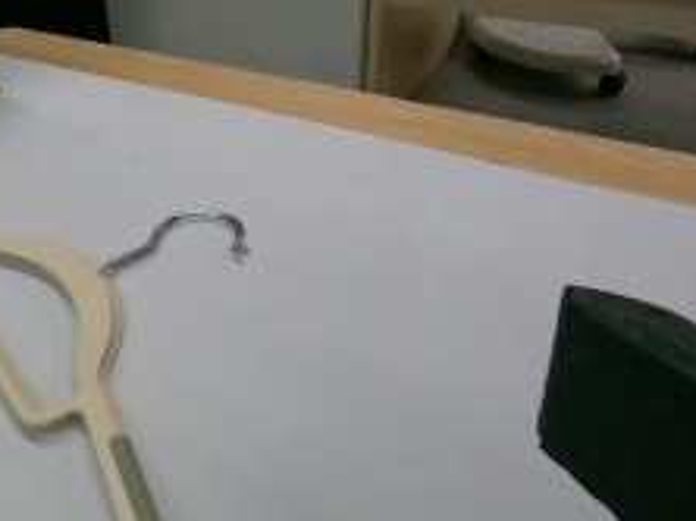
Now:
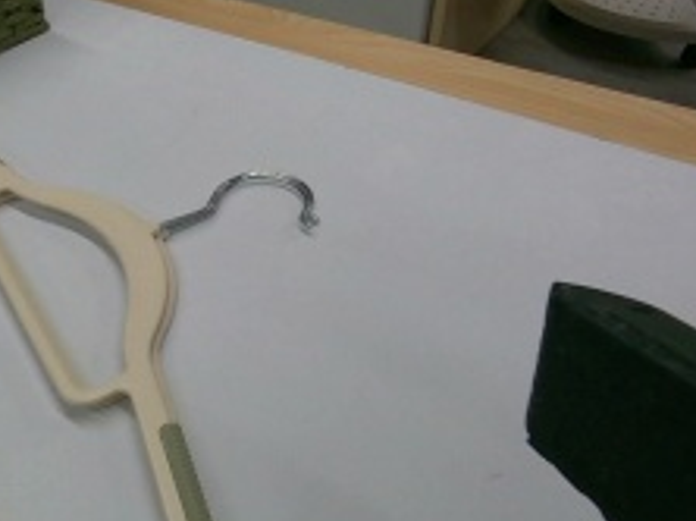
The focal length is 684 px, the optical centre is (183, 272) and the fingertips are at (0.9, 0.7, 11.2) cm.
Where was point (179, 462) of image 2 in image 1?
[127, 467]
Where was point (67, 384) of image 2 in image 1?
[25, 408]
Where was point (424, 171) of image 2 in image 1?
[345, 201]
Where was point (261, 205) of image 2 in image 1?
[198, 240]
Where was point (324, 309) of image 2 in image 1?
[257, 327]
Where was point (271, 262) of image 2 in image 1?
[209, 290]
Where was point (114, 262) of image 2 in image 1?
[65, 298]
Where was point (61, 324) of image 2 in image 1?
[18, 357]
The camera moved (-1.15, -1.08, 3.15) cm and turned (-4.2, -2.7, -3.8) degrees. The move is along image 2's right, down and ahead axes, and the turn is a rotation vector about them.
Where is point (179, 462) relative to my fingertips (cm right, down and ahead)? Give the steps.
Same point in image 1: (127, 467)
Lens distortion: small
Corrected for the turn = (127, 467) rotated by (4.2, 2.7, 3.8) degrees = (149, 410)
Shift in y = 410 - 462 = -52 px
Pixels from centre = 410 - 272 = 138 px
Depth = (focal length * move down - pixels from centre * move ahead) / shift = (684 * (-1.08) - 138 * 3.15) / (-52) = (-738.72 - 434.7) / (-52) = -1173.42 / (-52) = 22.6 cm
Right of the camera = (x - centre x) * depth / focal length = (179 - 183) * 22.6 / 684 = -0.1 cm
Down from the camera = (y - centre y) * depth / focal length = (462 - 272) * 22.6 / 684 = 6.3 cm
Offset = (right, down, depth) - fingertips = (-0.1, 6.3, 22.6) - (0.9, 0.7, 11.2) = (-1.0, 5.6, 11.4) cm
Would the fingertips close on that exact spot? no
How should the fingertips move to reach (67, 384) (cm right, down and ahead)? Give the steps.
Same point in image 1: (25, 408)
Lens distortion: small
Corrected for the turn = (25, 408) rotated by (4.2, 2.7, 3.8) degrees = (53, 346)
Shift in y = 346 - 384 = -38 px
Pixels from centre = 346 - 272 = 74 px
Depth = (focal length * move down - pixels from centre * move ahead) / shift = (684 * (-1.08) - 74 * 3.15) / (-38) = (-738.72 - 233.1) / (-38) = -971.82 / (-38) = 25.6 cm
Right of the camera = (x - centre x) * depth / focal length = (67 - 183) * 25.6 / 684 = -4.3 cm
Down from the camera = (y - centre y) * depth / focal length = (384 - 272) * 25.6 / 684 = 4.2 cm
Offset = (right, down, depth) - fingertips = (-4.3, 4.2, 25.6) - (0.9, 0.7, 11.2) = (-5.2, 3.5, 14.4) cm
Would the fingertips close on that exact spot? no
